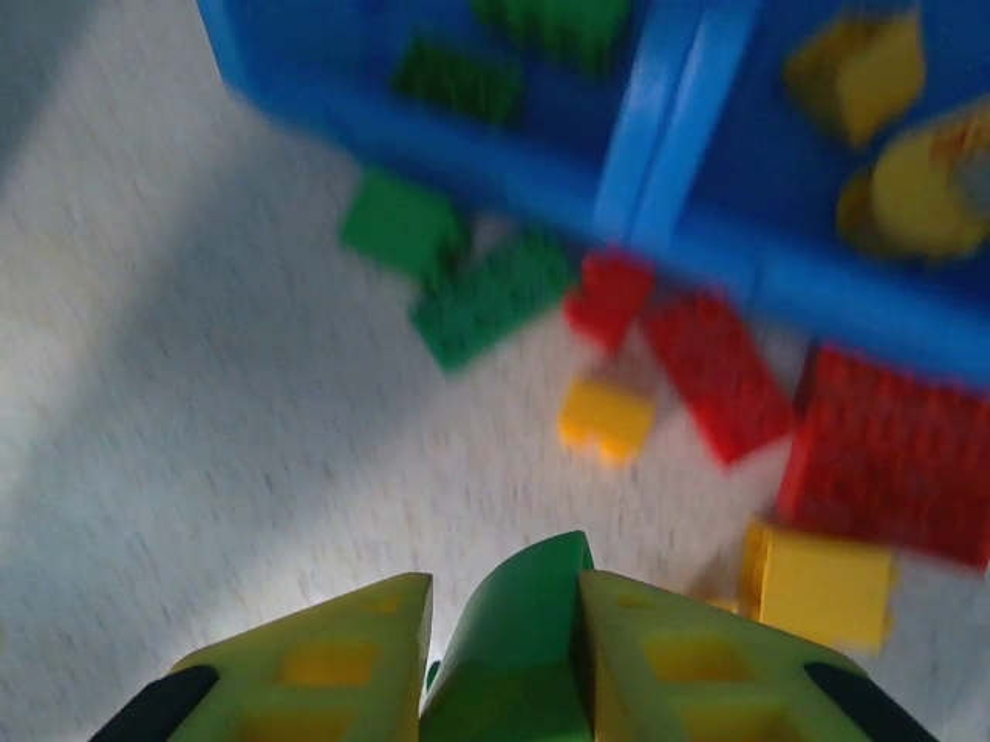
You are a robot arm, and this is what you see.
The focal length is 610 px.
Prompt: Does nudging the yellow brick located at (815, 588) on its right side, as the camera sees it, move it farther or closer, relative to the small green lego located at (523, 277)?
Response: closer

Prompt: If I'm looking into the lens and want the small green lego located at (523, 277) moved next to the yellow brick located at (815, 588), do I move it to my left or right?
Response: left

